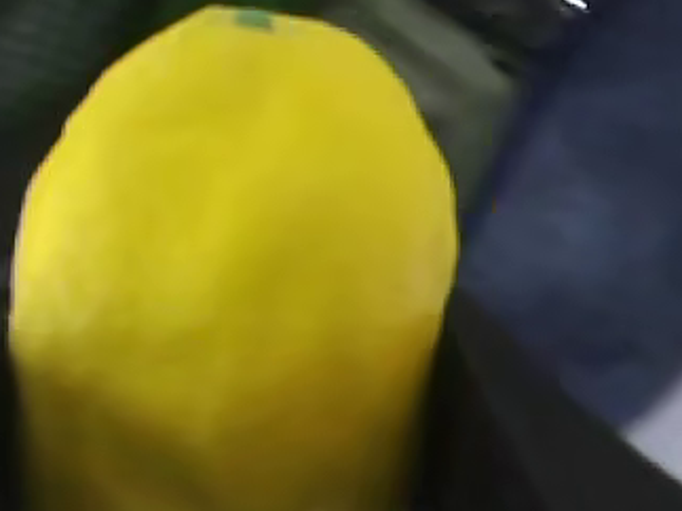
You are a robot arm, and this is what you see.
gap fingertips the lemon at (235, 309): 3.1cm
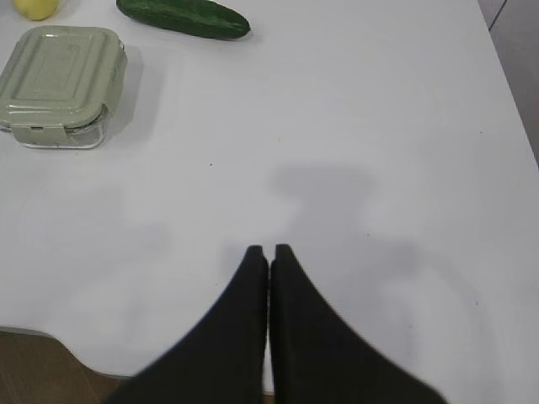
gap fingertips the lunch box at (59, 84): 35.9cm
